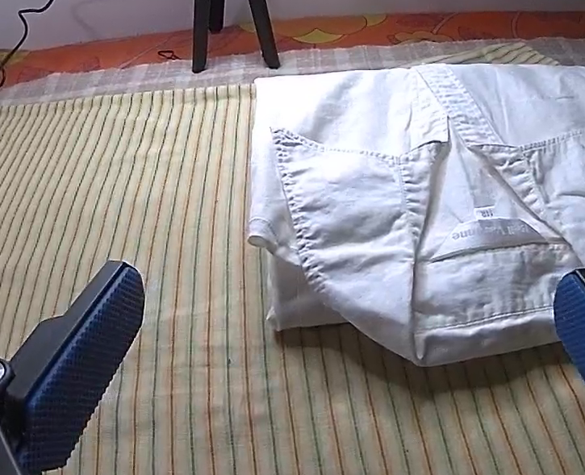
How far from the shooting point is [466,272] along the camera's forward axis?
229 millimetres

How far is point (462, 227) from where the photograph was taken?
0.24 meters

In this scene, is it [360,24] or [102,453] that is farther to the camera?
[360,24]

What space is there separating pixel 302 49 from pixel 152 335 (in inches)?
11.81

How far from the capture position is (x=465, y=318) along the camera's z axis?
219mm

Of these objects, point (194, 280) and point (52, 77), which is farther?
point (52, 77)

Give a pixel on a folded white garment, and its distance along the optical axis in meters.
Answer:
(424, 184), 0.262 meters

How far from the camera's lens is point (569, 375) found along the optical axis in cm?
22.2

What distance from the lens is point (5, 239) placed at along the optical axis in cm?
32.5

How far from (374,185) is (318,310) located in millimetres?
72

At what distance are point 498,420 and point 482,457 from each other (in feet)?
0.07

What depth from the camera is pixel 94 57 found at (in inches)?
18.23

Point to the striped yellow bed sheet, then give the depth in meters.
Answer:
(20, 184), 0.358 meters

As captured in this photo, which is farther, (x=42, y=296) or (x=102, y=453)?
(x=42, y=296)

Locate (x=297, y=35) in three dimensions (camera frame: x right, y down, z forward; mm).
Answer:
(3, -198, 462)

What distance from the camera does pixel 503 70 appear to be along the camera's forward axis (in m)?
0.32

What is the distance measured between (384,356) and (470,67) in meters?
0.21

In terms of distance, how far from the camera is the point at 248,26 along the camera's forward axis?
465 millimetres

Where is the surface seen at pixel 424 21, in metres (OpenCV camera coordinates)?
(0.137, -0.224, 0.471)
